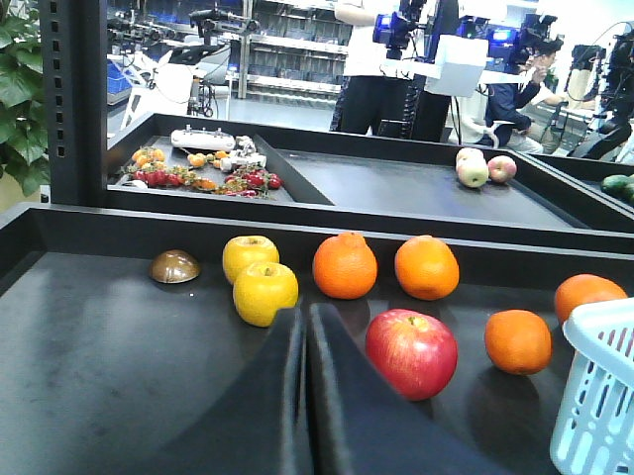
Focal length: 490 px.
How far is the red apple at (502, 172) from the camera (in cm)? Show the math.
Real size ≈ 7.9 cm
Edge pixels: (502, 155), (502, 182)
Size in the image = 182 - 155 = 27 px
Distance = focal length · real size / size in the image = 490 · 7.9 / 27 = 143.4 cm
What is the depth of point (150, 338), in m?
0.562
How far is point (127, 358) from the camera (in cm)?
52.3
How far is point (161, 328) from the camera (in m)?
0.585
